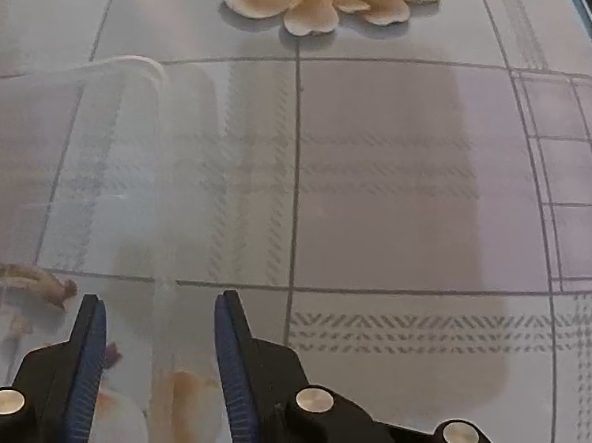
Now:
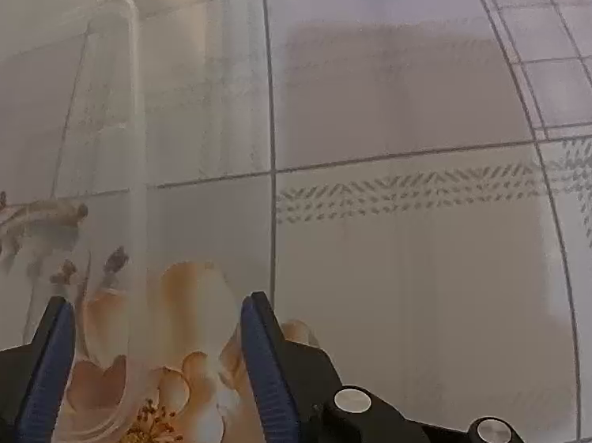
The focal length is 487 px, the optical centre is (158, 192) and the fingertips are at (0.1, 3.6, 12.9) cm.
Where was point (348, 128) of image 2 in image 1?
[373, 251]
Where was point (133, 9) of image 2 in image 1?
[144, 50]
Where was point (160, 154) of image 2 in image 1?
[165, 240]
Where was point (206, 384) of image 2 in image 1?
out of view
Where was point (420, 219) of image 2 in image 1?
[431, 362]
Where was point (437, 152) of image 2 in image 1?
[459, 295]
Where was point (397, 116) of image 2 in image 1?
[424, 246]
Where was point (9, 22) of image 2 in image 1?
out of view
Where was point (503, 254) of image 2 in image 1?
[501, 406]
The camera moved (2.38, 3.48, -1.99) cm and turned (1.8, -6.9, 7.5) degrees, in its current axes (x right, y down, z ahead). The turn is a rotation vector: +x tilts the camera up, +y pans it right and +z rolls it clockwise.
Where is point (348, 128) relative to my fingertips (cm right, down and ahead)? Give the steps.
Same point in image 1: (373, 251)
Lens distortion: noticeable, but triangulation still works here
Without the rotation = (373, 251) rotated by (-1.8, 6.9, -7.5) degrees = (456, 236)
Shift in x = 456 - 348 = 108 px
Pixels from centre = 456 - 158 = 298 px
Depth = (focal length · move right - pixels from centre · move ahead) / shift = (487 · 2.38 - 298 · (-1.99)) / 108 = (1159.06 - (-593.02)) / 108 = 1752.08 / 108 = 16.2 cm
Right of the camera ≈ 6.7 cm
Down from the camera ≈ -2.3 cm
Offset = (right, down, depth) - fingertips = (6.7, -2.3, 16.2) - (0.1, 3.6, 12.9) = (6.6, -5.9, 3.3) cm
Would closing now pinch that exact spot? no
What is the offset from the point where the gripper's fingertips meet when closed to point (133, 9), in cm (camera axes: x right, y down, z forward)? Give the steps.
Same point in image 1: (144, 50)
Lens distortion: too large to triangulate
Depth by eye ≈ 23.1 cm
Right of the camera ≈ -1.2 cm
Down from the camera ≈ -9.2 cm
Offset = (right, down, depth) - fingertips = (-1.2, -9.2, 23.1) - (0.1, 3.6, 12.9) = (-1.3, -12.8, 10.2) cm
Would closing now pinch that exact spot? no
